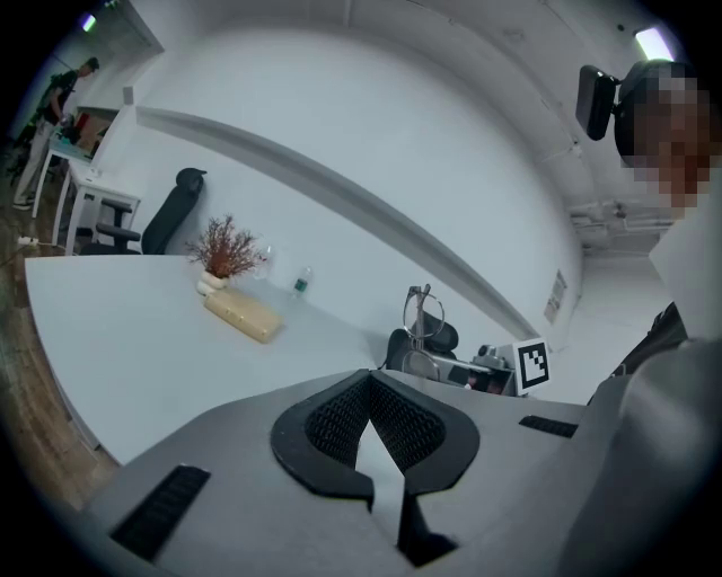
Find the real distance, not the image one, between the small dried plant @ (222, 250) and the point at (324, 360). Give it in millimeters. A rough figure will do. 460 mm
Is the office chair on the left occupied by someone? No, that chair is empty.
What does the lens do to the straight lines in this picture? It bends them, like a fisheye.
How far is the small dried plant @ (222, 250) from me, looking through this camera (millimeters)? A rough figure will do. 399 mm
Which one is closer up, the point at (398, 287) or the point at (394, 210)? the point at (394, 210)
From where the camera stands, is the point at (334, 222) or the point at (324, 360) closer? the point at (324, 360)
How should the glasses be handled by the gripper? Hold the frame gently, avoiding the lenses.
